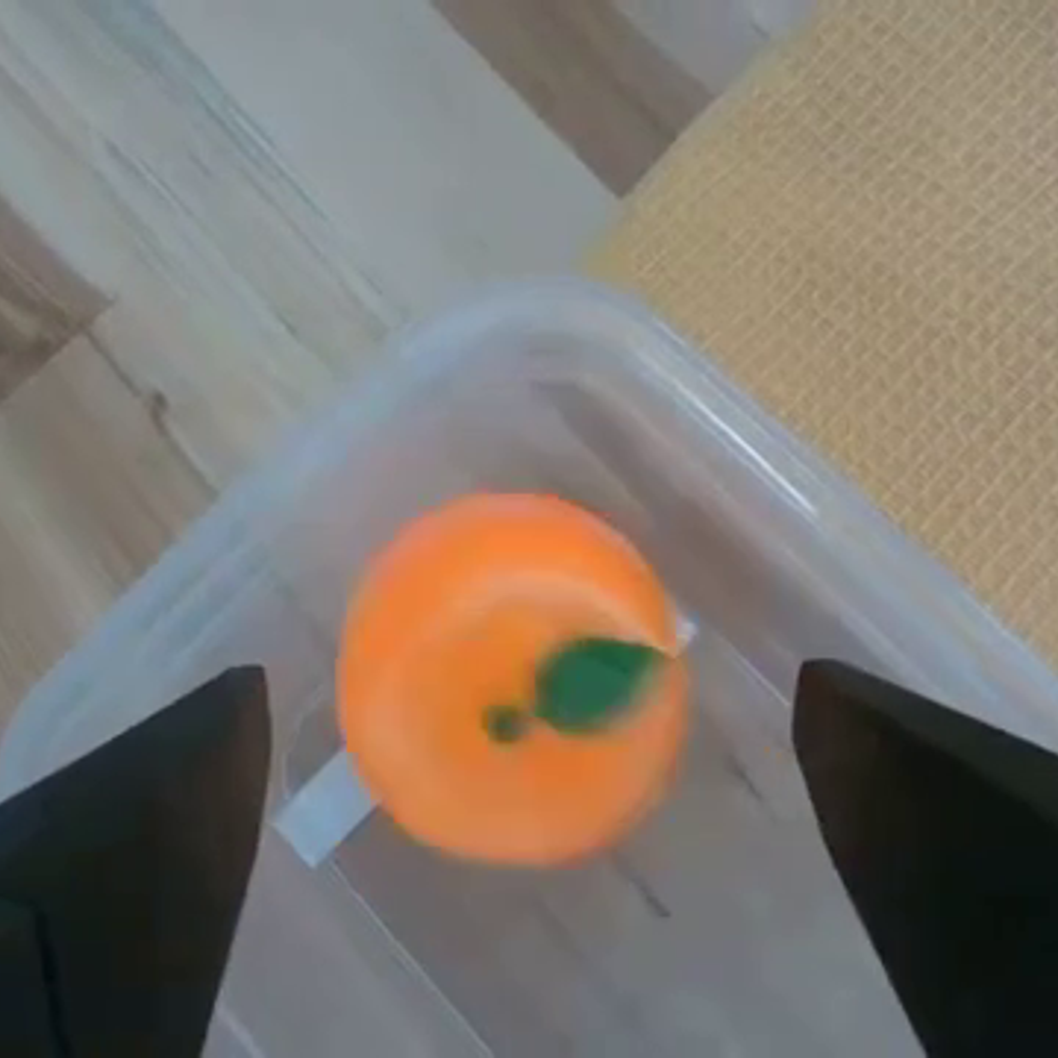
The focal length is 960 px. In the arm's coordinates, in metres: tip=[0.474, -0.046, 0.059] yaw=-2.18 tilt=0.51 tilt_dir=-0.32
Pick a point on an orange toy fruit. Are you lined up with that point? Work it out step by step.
Orange toy fruit: pixel (509, 715)
Going straight down, the gripper lands at: (547, 692)
Error right in the image ≈ -0.005 m
Error up in the image ≈ -0.003 m
Image right, in the arm's axes = (cos(yaw), sin(yaw)) = (cos(-2.18), sin(-2.18)) = (-0.572, -0.820)
Image up, in the arm's axes = (-sin(yaw), cos(yaw)) = (0.820, -0.572)
Move = error right * image right + error up * image up = -0.005 * (-0.572, -0.820) + (-0.003) * (0.820, -0.572) = (0.000, 0.006) m
Target = tip + move = (0.474, -0.046) + (0.000, 0.006) = (0.474, -0.040) m
Distance to move = sqrt(0.000^2 + 0.006^2) = 0.006 m
Lined up (within 0.02 m)? 0.006 < 0.02, so yes
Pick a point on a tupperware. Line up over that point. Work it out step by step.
Tupperware: pixel (471, 351)
Going straight down, the gripper lands at: (547, 692)
Error right in the image ≈ -0.010 m
Error up in the image ≈ 0.048 m
Image right, in the arm's axes = (cos(yaw), sin(yaw)) = (cos(-2.18), sin(-2.18)) = (-0.572, -0.820)
Image up, in the arm's axes = (-sin(yaw), cos(yaw)) = (0.820, -0.572)
Move = error right * image right + error up * image up = -0.010 * (-0.572, -0.820) + 0.048 * (0.820, -0.572) = (0.045, -0.019) m
Target = tip + move = (0.474, -0.046) + (0.045, -0.019) = (0.519, -0.065) m
Distance to move = sqrt(0.045^2 + (-0.019)^2) = 0.049 m
Lined up already (within 0.02 m)? 0.049 >= 0.02, so no
